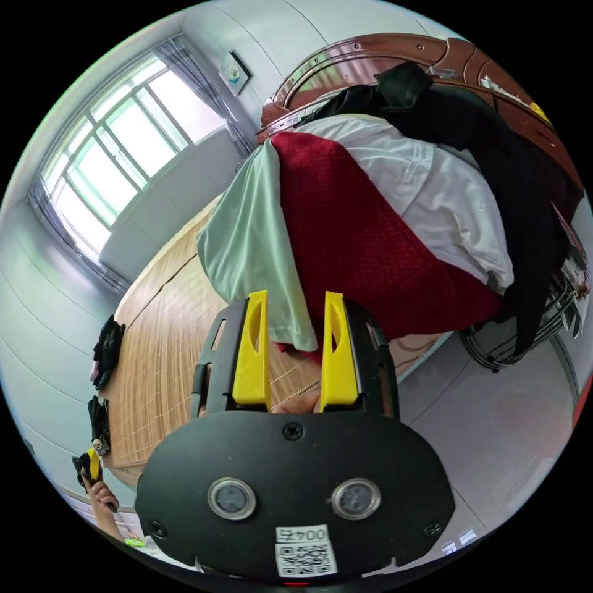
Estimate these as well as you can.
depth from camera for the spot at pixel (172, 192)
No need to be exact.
195 centimetres
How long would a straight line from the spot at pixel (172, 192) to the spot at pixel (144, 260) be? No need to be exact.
129 centimetres
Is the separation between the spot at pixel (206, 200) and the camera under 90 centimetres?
no
